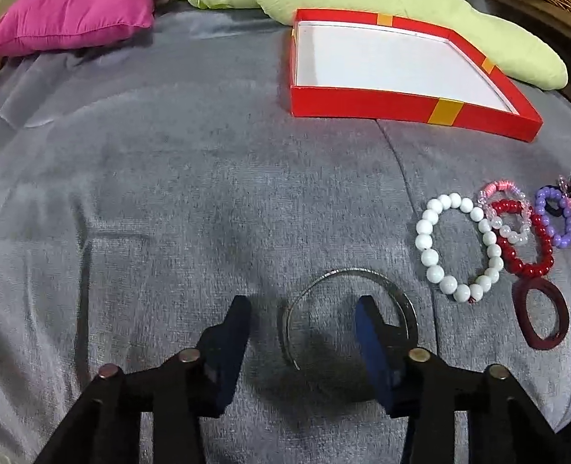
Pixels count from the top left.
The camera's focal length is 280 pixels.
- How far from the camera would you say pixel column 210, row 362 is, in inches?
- Its depth is about 3.0 inches.
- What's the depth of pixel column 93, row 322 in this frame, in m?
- Its depth is about 0.121 meters.
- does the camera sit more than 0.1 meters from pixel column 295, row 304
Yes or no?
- yes
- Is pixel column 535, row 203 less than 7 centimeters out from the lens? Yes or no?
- no
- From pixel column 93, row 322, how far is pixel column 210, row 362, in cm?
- Roughly 9.4 centimeters in a straight line.
